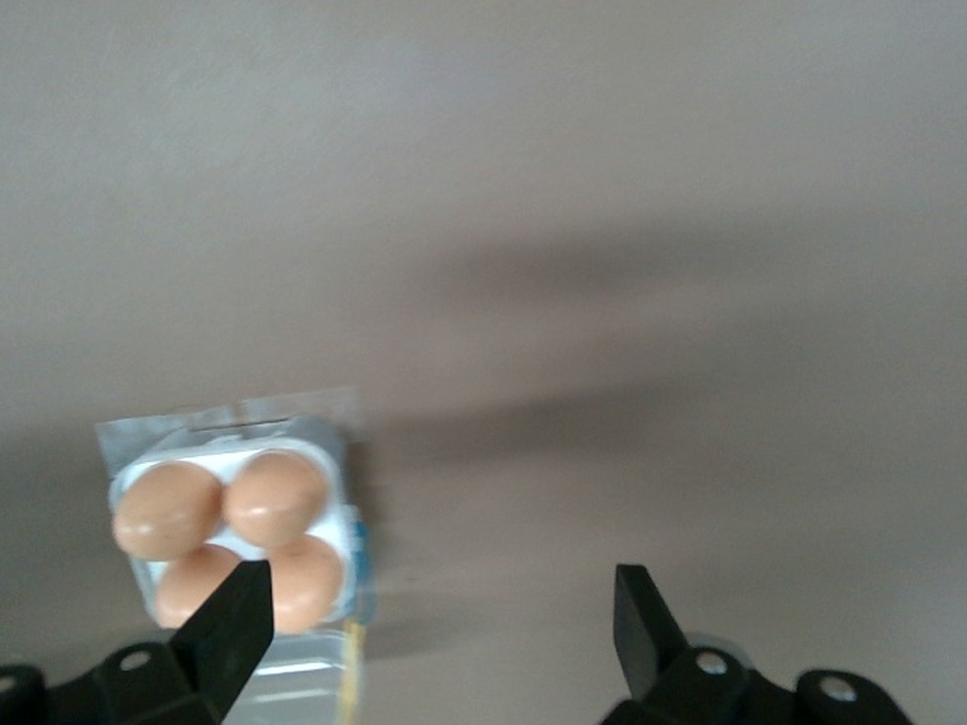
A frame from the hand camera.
Forward distance along the gripper's axis, fingertips to the egg at (169, 512)?
A) 88 millimeters B) 53 millimeters C) 19 millimeters D) 32 millimeters
=> A) 88 millimeters
is the gripper right of the egg at (169, 512)
A) No B) Yes
=> B) Yes
